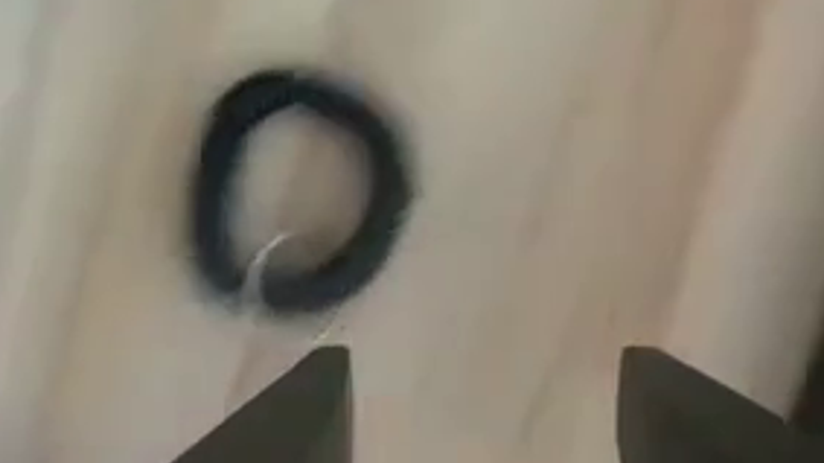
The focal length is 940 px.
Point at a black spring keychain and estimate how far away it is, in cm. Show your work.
Position in the image: (298, 292)
Edges: (261, 306), (336, 82)
Size in the image = √((336 - 261)² + (306 - 82)²) = 236 px
True size ≈ 4.9 cm
Depth = focal length × true size / size in the image = 940 × 4.9 / 236 = 19.5 cm
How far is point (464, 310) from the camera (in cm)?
20.9
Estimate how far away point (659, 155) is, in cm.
21.2
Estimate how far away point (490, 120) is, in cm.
20.4
